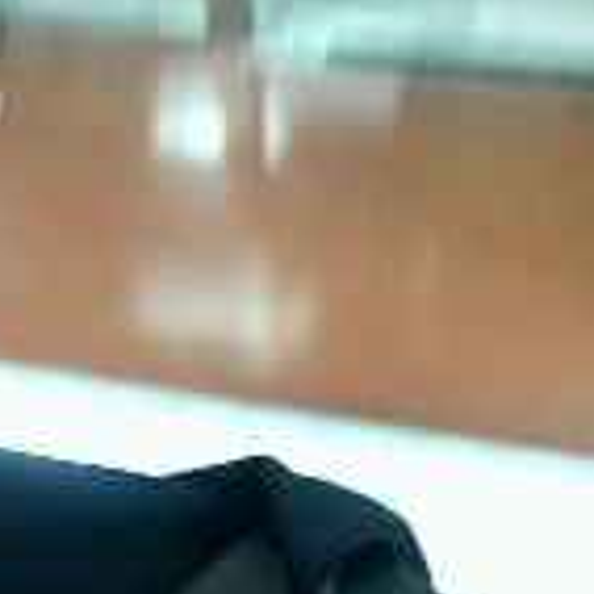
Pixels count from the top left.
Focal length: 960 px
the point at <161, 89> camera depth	138 centimeters
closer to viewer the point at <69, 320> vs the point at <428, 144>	the point at <69, 320>
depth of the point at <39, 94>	139 centimeters
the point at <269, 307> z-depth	106 centimeters
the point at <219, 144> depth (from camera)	128 centimeters
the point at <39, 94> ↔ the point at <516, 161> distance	68 centimeters
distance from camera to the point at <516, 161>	123 centimeters
